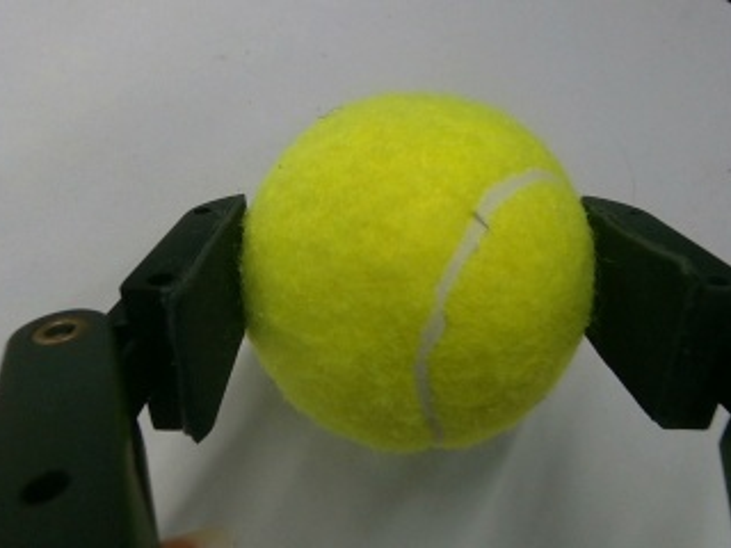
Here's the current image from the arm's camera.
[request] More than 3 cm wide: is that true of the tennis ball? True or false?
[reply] True.
